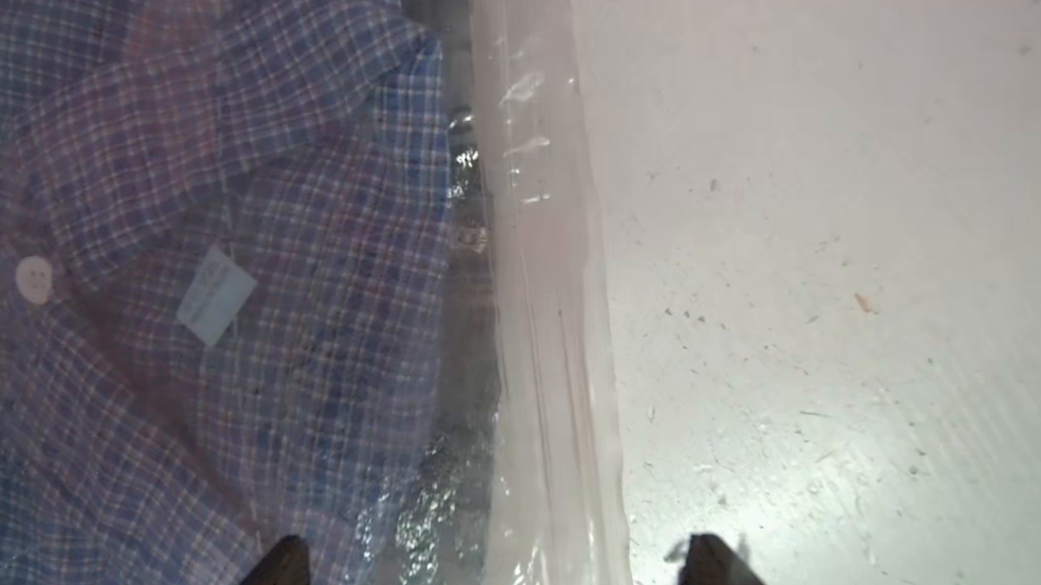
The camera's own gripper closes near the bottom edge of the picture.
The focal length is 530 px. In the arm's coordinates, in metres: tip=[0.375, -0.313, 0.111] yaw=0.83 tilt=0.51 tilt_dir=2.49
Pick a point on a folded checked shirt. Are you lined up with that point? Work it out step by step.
Folded checked shirt: pixel (187, 131)
Spot straight below the gripper: (506, 434)
Offset right in the image ≈ -0.088 m
Offset up in the image ≈ 0.089 m
Image right, in the arm's axes = (cos(yaw), sin(yaw)) = (cos(0.83), sin(0.83)) = (0.675, 0.738)
Image up, in the arm's axes = (-sin(yaw), cos(yaw)) = (-0.738, 0.675)
Move = offset right · image right + offset up · image up = -0.088 · (0.675, 0.738) + 0.089 · (-0.738, 0.675) = (-0.125, -0.005) m
Target = tip + move = (0.375, -0.313) + (-0.125, -0.005) = (0.250, -0.318) m
Distance to move = √((-0.125)² + (-0.005)²) = 0.125 m
Lined up (within 0.02 m)? 0.125 ≥ 0.02, so no
